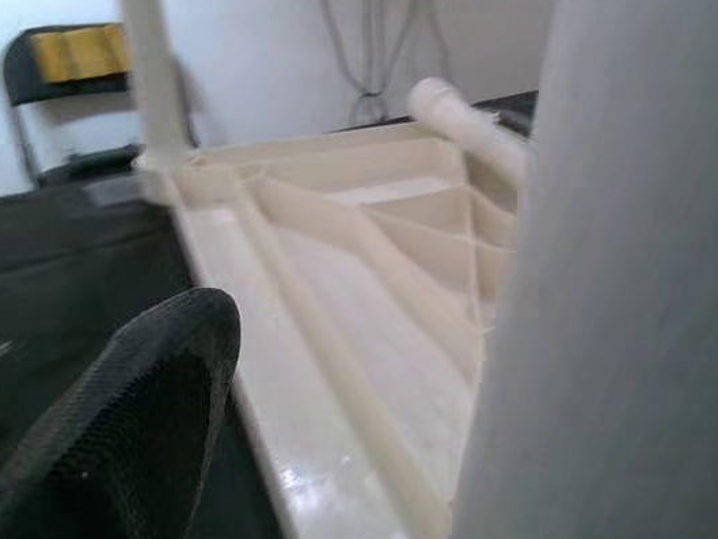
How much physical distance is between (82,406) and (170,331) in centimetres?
1.6

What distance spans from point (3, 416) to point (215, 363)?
0.701 ft

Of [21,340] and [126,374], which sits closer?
[126,374]

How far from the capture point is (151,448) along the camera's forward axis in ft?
0.223

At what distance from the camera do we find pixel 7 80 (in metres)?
0.907

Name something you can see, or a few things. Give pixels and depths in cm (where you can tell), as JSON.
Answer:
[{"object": "chair", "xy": [52, 78]}, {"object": "leg", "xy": [652, 253], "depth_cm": 4.8}]

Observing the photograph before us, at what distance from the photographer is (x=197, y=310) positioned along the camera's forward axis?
0.265 ft

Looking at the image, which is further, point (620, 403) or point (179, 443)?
point (179, 443)

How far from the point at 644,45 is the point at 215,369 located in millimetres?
71

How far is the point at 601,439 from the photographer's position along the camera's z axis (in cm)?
5.3

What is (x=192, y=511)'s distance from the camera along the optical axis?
76 millimetres

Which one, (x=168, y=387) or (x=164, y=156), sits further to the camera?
(x=164, y=156)

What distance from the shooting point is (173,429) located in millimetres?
72

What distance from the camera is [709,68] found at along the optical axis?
0.061 metres

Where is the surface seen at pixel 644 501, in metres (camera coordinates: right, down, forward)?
(0.028, 0.022, 0.053)

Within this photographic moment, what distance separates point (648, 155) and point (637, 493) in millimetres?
39

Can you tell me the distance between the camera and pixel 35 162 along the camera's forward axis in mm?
995

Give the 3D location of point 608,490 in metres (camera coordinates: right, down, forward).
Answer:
(0.025, 0.022, 0.055)
